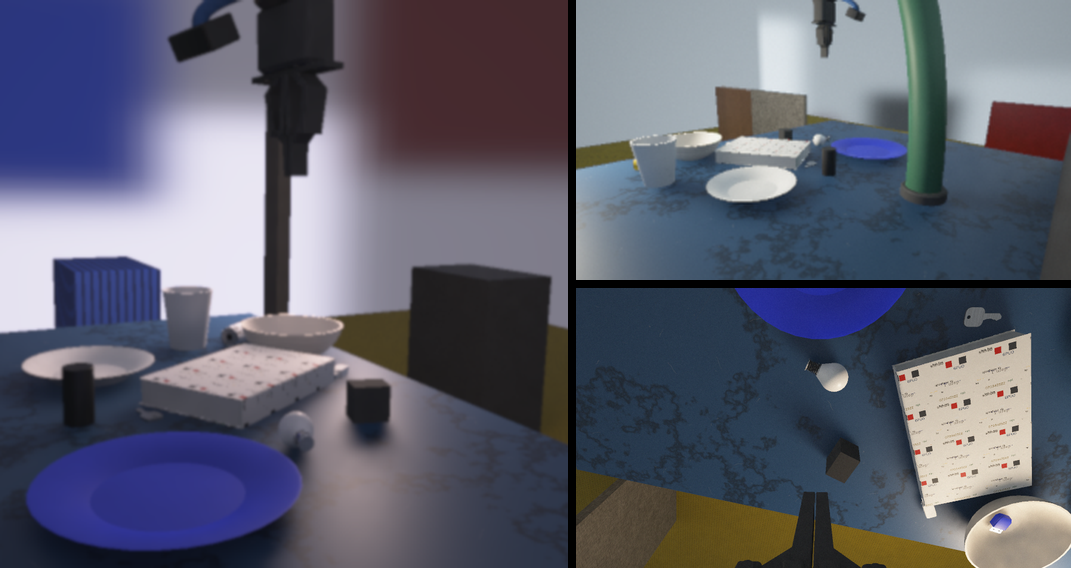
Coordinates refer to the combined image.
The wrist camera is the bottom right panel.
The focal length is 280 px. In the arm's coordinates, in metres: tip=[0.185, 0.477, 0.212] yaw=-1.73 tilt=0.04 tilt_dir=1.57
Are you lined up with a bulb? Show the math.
Bulb: at (829, 375)
Where the gripper would land: (829, 371)
Error right in the picture ≈ 0.000 m
Error up in the picture ≈ -0.004 m
Picture right, in the arm's axes = (cos(yaw), sin(yaw)) = (cos(-1.73), sin(-1.73)) = (-0.159, -0.987)
Picture up, in the arm's axes = (-sin(yaw), cos(yaw)) = (0.987, -0.159)
Move = error right × picture right + error up × picture up = 0.000 × (-0.159, -0.987) + (-0.004) × (0.987, -0.159) = (-0.004, 0.001) m
Target = tip + move = (0.185, 0.477) + (-0.004, 0.001) = (0.181, 0.478) m
Distance to move = √((-0.004)² + 0.001²) = 0.004 m
Lined up (within 0.02 m)? 0.004 < 0.02, so yes
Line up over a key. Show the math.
Key: at (978, 316)
Where the gripper would land: (829, 371)
Error right in the picture ≈ 0.176 m
Error up in the picture ≈ 0.066 m
Picture right, in the arm's axes = (cos(yaw), sin(yaw)) = (cos(-1.73), sin(-1.73)) = (-0.159, -0.987)
Picture up, in the arm's axes = (-sin(yaw), cos(yaw)) = (0.987, -0.159)
Move = error right × picture right + error up × picture up = 0.176 × (-0.159, -0.987) + 0.066 × (0.987, -0.159) = (0.037, -0.184) m
Target = tip + move = (0.185, 0.477) + (0.037, -0.184) = (0.222, 0.293) m
Distance to move = √(0.037² + (-0.184)²) = 0.188 m
Lined up already (within 0.02 m)? 0.188 ≥ 0.02, so no
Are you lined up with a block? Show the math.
Block: at (842, 460)
Where the gripper would land: (829, 371)
Error right in the picture ≈ 0.022 m
Error up in the picture ≈ -0.122 m
Picture right, in the arm's axes = (cos(yaw), sin(yaw)) = (cos(-1.73), sin(-1.73)) = (-0.159, -0.987)
Picture up, in the arm's axes = (-sin(yaw), cos(yaw)) = (0.987, -0.159)
Move = error right × picture right + error up × picture up = 0.022 × (-0.159, -0.987) + (-0.122) × (0.987, -0.159) = (-0.124, -0.002) m
Target = tip + move = (0.185, 0.477) + (-0.124, -0.002) = (0.061, 0.475) m
Distance to move = √((-0.124)² + (-0.002)²) = 0.124 m
Lined up (within 0.02 m)? 0.124 ≥ 0.02, so no
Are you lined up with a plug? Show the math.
Plug: at (928, 510)
Where the gripper would land: (829, 371)
Error right in the picture ≈ 0.169 m
Error up in the picture ≈ -0.231 m
Picture right, in the arm's axes = (cos(yaw), sin(yaw)) = (cos(-1.73), sin(-1.73)) = (-0.159, -0.987)
Picture up, in the arm's axes = (-sin(yaw), cos(yaw)) = (0.987, -0.159)
Move = error right × picture right + error up × picture up = 0.169 × (-0.159, -0.987) + (-0.231) × (0.987, -0.159) = (-0.255, -0.130) m
Target = tip + move = (0.185, 0.477) + (-0.255, -0.130) = (-0.070, 0.347) m
Distance to move = √((-0.255)² + (-0.130)²) = 0.286 m
Lined up (within 0.02 m)? 0.286 ≥ 0.02, so no
